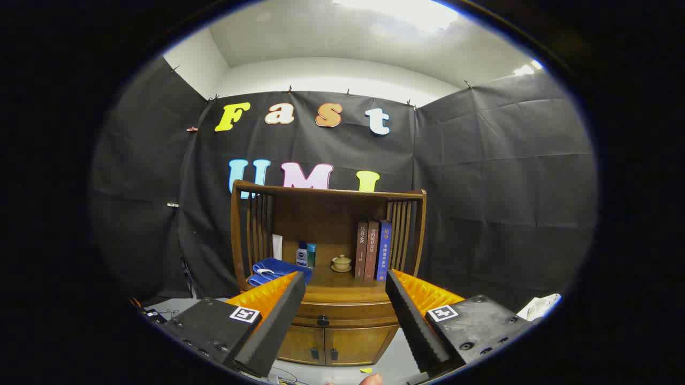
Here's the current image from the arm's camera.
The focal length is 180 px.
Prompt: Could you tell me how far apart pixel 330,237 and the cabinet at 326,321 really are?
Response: roughly 44.2 cm

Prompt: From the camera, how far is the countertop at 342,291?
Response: Its depth is about 52.5 cm.

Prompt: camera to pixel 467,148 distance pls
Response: I'd estimate 87.8 cm.

